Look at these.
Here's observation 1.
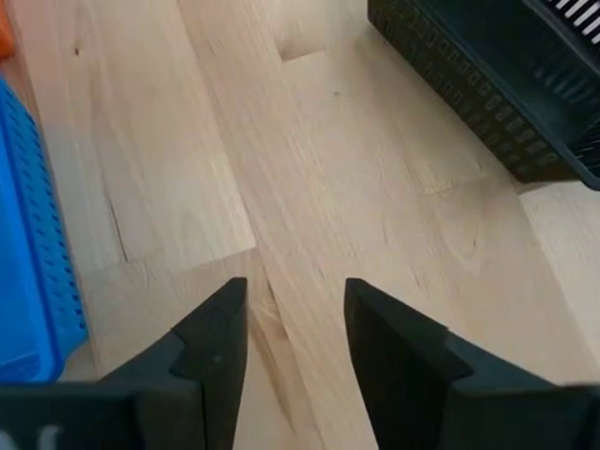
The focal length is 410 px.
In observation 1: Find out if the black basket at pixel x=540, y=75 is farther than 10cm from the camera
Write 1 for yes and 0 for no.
1
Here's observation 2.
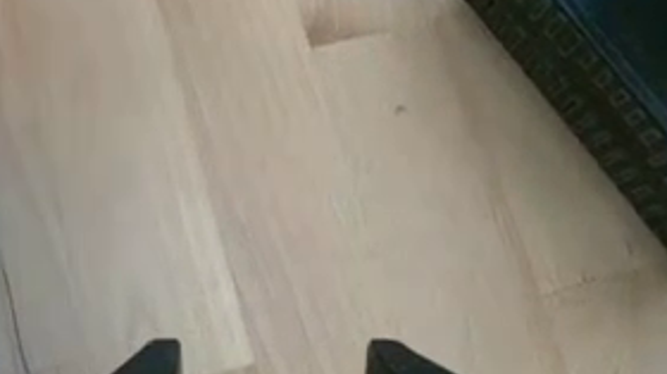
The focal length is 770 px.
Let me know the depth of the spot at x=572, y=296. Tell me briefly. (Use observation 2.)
The depth is 26.2cm.
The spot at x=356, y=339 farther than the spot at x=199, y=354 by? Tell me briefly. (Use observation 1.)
Estimated 3.3cm.
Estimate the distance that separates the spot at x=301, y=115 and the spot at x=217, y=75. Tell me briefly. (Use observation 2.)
It comes to 3.1cm.
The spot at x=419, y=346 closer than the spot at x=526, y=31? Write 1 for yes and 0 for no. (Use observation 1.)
1
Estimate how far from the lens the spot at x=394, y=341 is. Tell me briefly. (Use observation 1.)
Its depth is about 7.6cm.
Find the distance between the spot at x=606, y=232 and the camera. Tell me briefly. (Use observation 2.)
27.2cm, roughly.
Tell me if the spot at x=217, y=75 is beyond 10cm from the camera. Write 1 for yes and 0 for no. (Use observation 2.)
1
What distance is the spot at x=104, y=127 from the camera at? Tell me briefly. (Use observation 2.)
Approximately 24.8cm.
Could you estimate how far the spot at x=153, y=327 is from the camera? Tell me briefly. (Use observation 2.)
About 23.2cm.
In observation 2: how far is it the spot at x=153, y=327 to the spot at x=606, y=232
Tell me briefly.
Best guess: 15.3cm.
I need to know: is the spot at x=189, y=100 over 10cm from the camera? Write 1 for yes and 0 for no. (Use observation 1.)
1
